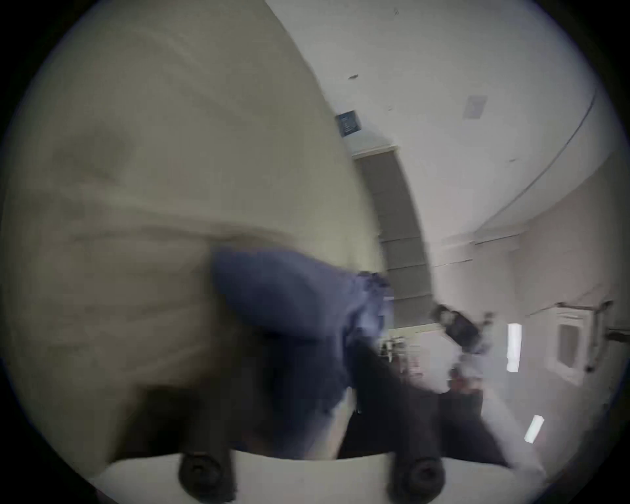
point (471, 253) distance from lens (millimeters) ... 4294
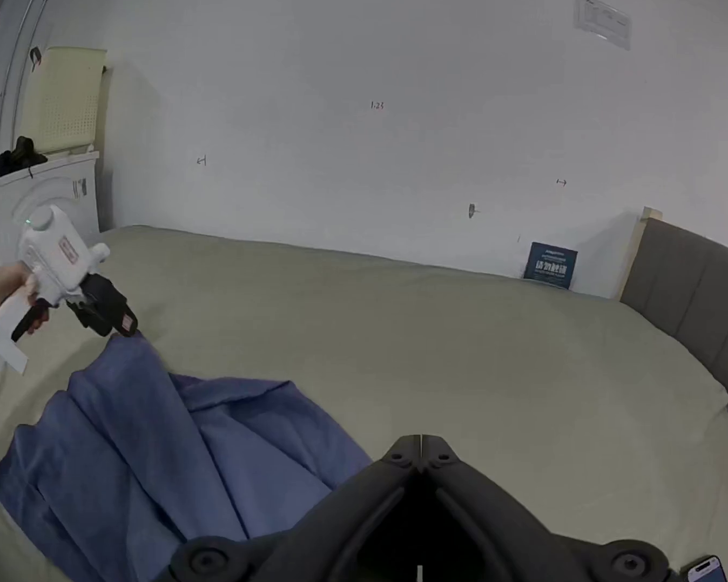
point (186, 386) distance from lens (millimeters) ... 346
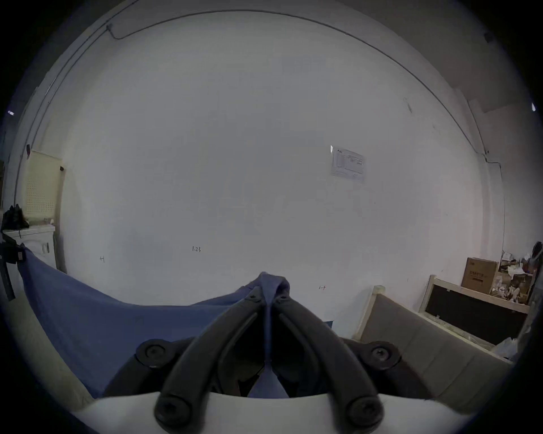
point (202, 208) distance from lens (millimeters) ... 645
